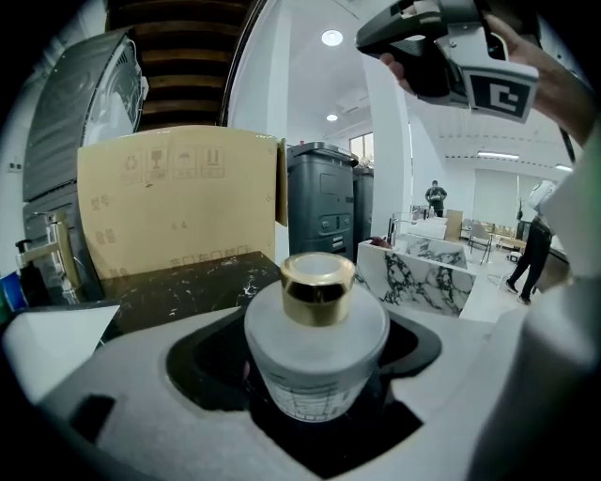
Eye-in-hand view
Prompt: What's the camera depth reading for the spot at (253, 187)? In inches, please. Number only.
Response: 13.2

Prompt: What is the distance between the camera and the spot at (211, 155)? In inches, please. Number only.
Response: 9.9

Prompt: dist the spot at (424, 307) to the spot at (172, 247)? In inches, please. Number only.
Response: 31.4

